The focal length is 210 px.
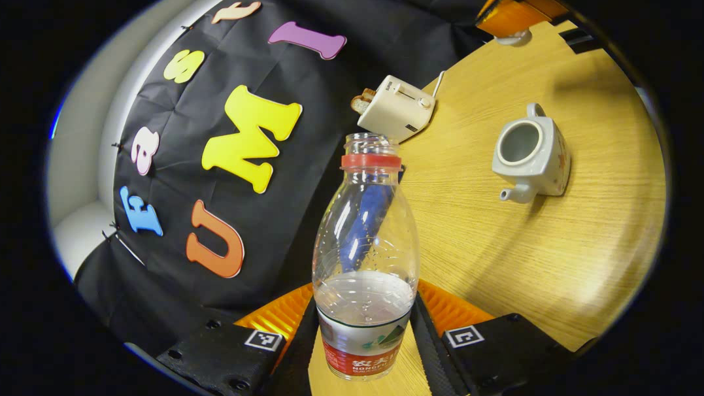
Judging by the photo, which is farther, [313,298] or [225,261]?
[225,261]

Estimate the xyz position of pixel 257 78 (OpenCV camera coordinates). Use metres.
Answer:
(-0.345, -0.475, 0.565)

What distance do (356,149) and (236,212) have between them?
702mm

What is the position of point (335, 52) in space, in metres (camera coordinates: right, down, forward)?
(-0.070, -0.562, 0.540)

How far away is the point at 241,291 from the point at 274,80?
0.917m

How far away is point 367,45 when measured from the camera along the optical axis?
1.735 ft

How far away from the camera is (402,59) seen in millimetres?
550

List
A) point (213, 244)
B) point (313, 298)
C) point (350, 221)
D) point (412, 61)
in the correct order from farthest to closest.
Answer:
point (213, 244), point (412, 61), point (313, 298), point (350, 221)

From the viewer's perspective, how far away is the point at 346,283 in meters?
0.090

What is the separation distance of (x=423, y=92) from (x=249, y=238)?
2.491ft

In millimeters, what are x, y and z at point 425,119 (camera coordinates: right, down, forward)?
(175, -217, 446)

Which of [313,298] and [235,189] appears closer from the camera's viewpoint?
[313,298]

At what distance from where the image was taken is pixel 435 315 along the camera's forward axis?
85 mm

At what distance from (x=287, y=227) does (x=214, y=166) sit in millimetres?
376

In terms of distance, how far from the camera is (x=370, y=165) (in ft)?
0.302

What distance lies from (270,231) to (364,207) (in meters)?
0.658

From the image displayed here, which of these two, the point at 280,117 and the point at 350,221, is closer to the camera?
the point at 350,221

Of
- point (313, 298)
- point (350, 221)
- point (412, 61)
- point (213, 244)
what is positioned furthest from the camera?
point (213, 244)

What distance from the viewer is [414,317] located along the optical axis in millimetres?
98

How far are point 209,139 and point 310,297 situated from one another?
76.8 centimetres

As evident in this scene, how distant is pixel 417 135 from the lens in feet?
1.641

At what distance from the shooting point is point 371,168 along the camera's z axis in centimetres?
9.3

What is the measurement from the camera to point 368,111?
1.576 feet
